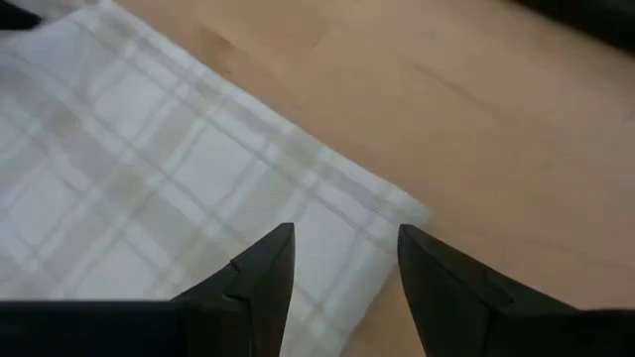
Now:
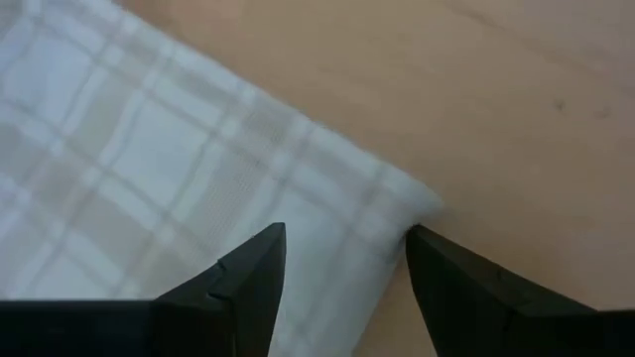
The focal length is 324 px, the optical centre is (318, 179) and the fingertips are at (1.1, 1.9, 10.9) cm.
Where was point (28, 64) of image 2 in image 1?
[114, 92]
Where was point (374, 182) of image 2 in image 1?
[380, 196]
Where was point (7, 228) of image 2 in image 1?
[76, 218]
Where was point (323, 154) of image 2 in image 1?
[342, 174]
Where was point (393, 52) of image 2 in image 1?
[399, 109]
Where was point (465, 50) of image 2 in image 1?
[451, 113]
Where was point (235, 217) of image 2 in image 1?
[270, 220]
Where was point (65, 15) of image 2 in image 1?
[152, 59]
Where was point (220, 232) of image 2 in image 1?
[257, 230]
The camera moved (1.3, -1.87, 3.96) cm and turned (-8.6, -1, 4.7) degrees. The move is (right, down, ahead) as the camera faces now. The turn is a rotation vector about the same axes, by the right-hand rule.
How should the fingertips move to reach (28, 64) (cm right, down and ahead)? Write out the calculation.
Match in image 1: (114, 92)
Lens distortion: small
With the camera's turn undone = (114, 92) rotated by (8.6, 1, -4.7) degrees = (103, 57)
Parallax in x = 103 − 28 = 75 px
Pixels from centre = 103 − 318 = -215 px
Depth = (focal length × move right − pixels from centre × move ahead) / parallax = (324 × 1.3 − (-215) × 3.96) / 75 = (421.2 − (-851.4)) / 75 = 1272.6 / 75 = 17.0 cm
Right of the camera ≈ -15.5 cm
Down from the camera ≈ -6.1 cm
Offset = (right, down, depth) − fingertips = (-15.5, -6.1, 17.0) − (1.1, 1.9, 10.9) = (-16.6, -8.0, 6.1) cm
Between the fingers? no
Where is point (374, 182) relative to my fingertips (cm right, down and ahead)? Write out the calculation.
Match in image 1: (380, 196)
Lens distortion: small
With the camera's turn undone = (380, 196) rotated by (8.6, 1, -4.7) degrees = (385, 142)
Parallax in y = 142 − 182 = -40 px
Pixels from centre = 142 − 179 = -37 px
Depth = (focal length × move down − pixels from centre × move ahead) / parallax = (324 × (-1.87) − (-37) × 3.96) / (-40) = (-605.88 − (-146.52)) / (-40) = -459.36 / (-40) = 11.5 cm
Right of the camera = (x − centre x) × depth / focal length = (374 − 318) × 11.5 / 324 = 2.0 cm
Down from the camera = (y − centre y) × depth / focal length = (182 − 179) × 11.5 / 324 = 0.1 cm
Offset = (right, down, depth) − fingertips = (2.0, 0.1, 11.5) − (1.1, 1.9, 10.9) = (0.9, -1.8, 0.6) cm
Between the fingers? maybe
